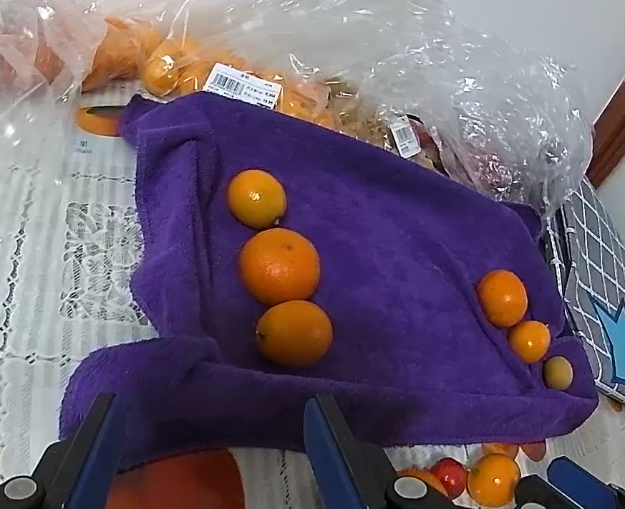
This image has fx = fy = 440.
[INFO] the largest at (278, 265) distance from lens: 8.4 inches
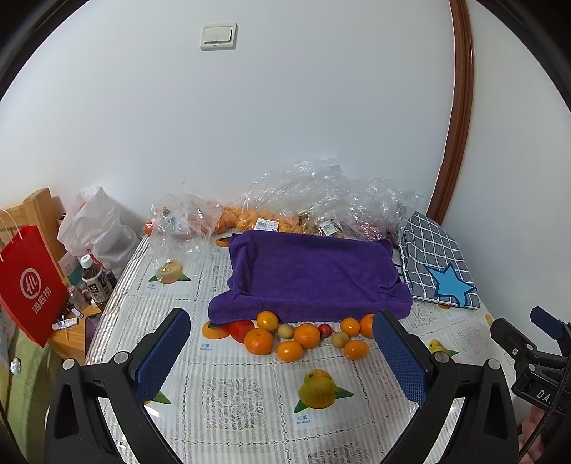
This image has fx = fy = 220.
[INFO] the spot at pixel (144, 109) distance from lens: 16.6 inches
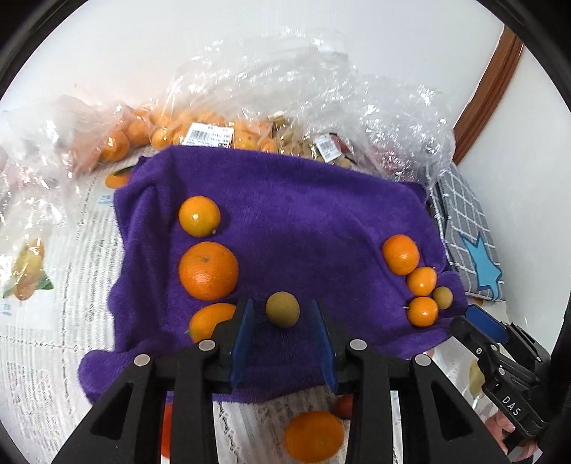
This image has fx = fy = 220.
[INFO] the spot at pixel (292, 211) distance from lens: 8.9 inches
